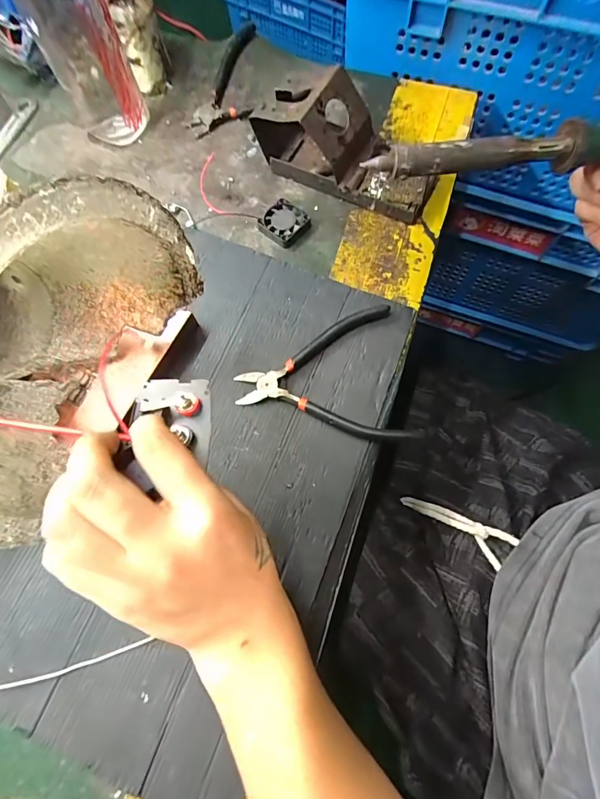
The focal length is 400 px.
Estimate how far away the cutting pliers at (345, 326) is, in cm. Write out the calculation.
Edges: (234, 378), (422, 435)
True size parallel to the image plane ≈ 16.7 cm
Apparent size = sqrt((422 - 234)^2 + (435 - 378)^2) = 196 px
Distance = focal length * true size / apparent size = 400 * 16.7 / 196 = 34.1 cm
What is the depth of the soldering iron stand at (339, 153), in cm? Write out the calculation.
Edges: (299, 90), (410, 224)
True size parallel to the image plane ≈ 16.6 cm
Apparent size = sqrt((410 - 299)^2 + (224 - 90)^2) = 174 px
Distance = focal length * true size / apparent size = 400 * 16.6 / 174 = 38.2 cm
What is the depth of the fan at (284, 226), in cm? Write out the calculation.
Edges: (299, 208), (269, 238)
True size parallel to the image plane ≈ 4.3 cm
Apparent size = sqrt((299 - 269)^2 + (238 - 208)^2) = 42 px
Distance = focal length * true size / apparent size = 400 * 4.3 / 42 = 41.0 cm
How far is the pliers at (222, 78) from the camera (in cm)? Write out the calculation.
Edges: (253, 22), (198, 139)
True size parallel to the image plane ≈ 14.3 cm
Apparent size = sqrt((253 - 198)^2 + (139 - 22)^2) = 129 px
Distance = focal length * true size / apparent size = 400 * 14.3 / 129 = 44.3 cm
